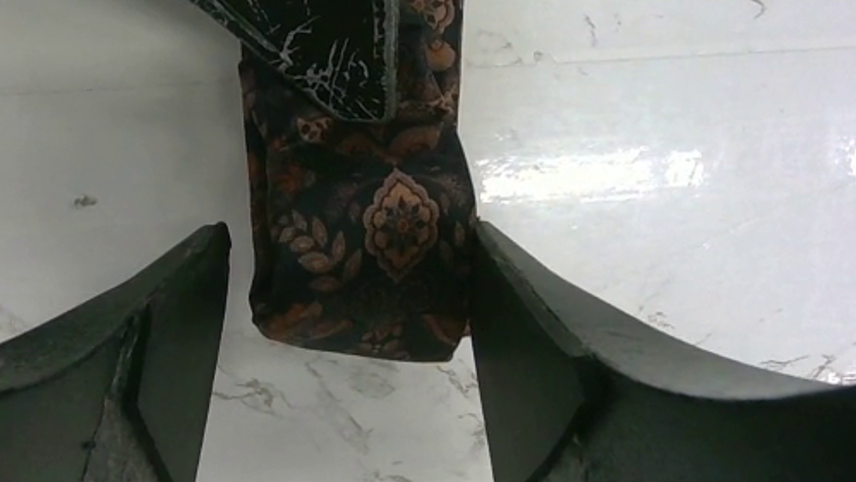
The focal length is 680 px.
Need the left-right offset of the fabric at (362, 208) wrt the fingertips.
0.4 centimeters to the right
